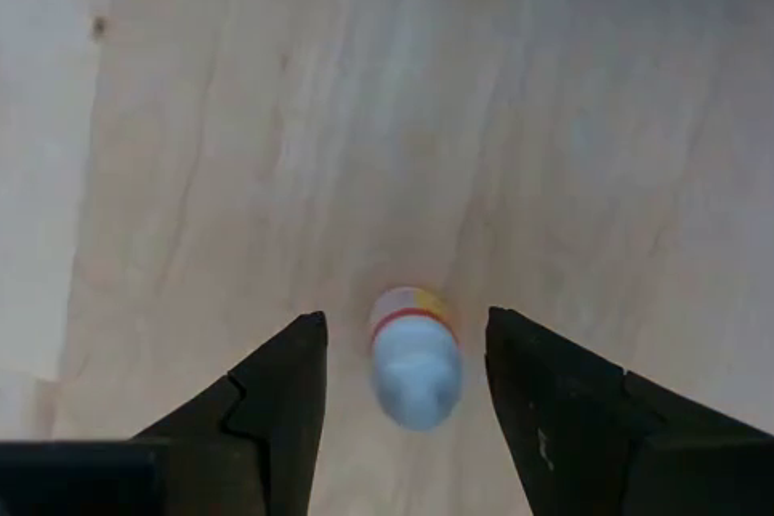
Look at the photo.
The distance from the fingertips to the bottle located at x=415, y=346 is 0.008 m.
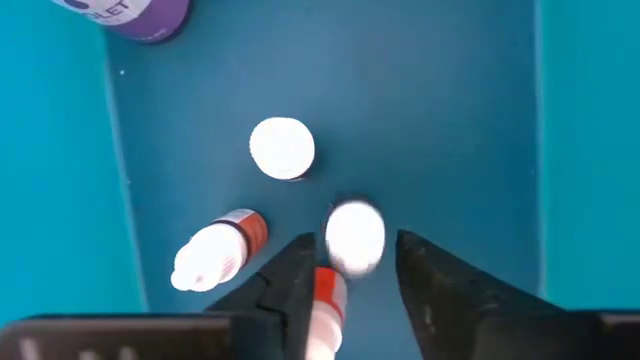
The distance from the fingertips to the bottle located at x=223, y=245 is 0.042 m.
